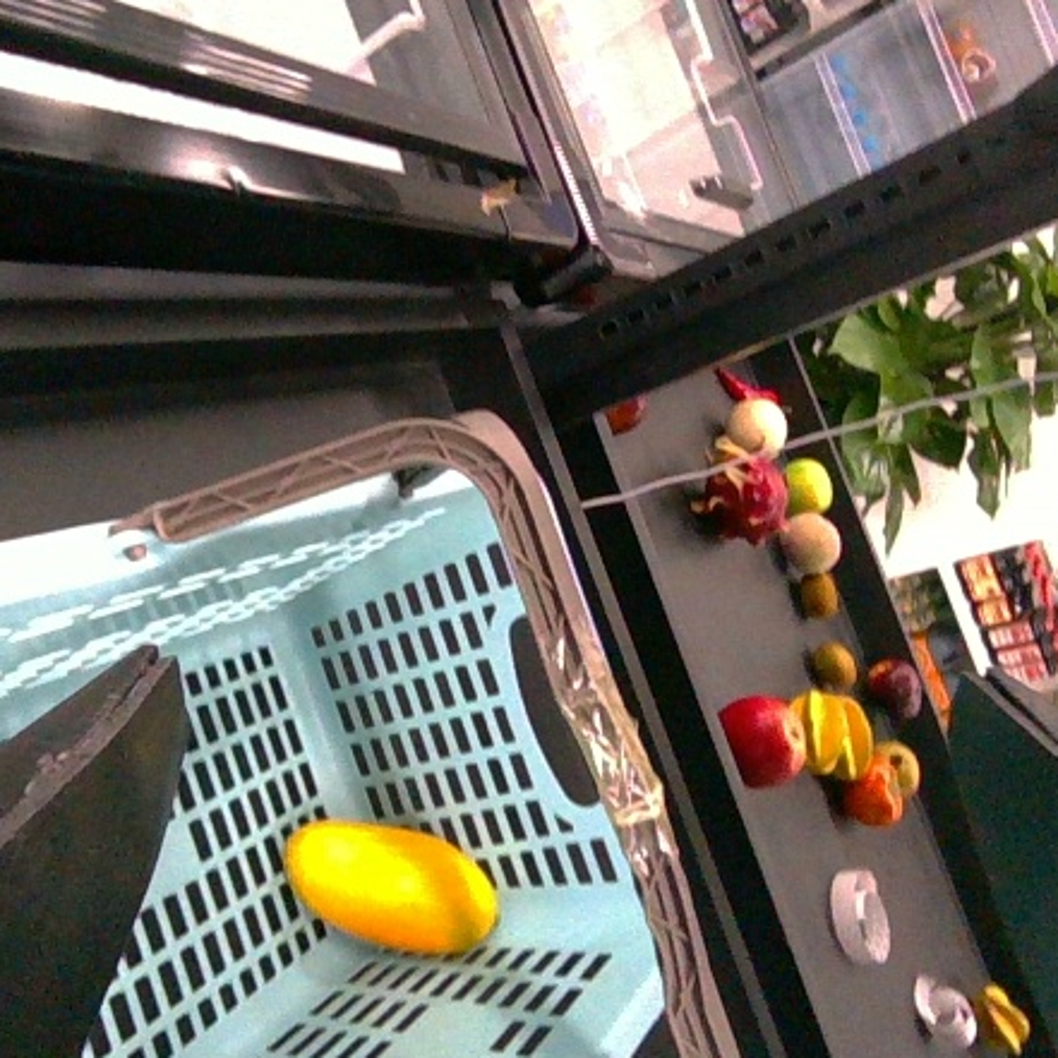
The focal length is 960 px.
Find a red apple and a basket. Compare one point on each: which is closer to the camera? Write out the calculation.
Red apple: pixel (761, 730), depth: about 98.6 cm
Basket: pixel (337, 605), depth: about 58.2 cm
Compare the depths: 58.2 < 98.6
Answer: basket
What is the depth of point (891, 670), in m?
1.425
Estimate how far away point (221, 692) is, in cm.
55.6
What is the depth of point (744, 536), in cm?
115.7
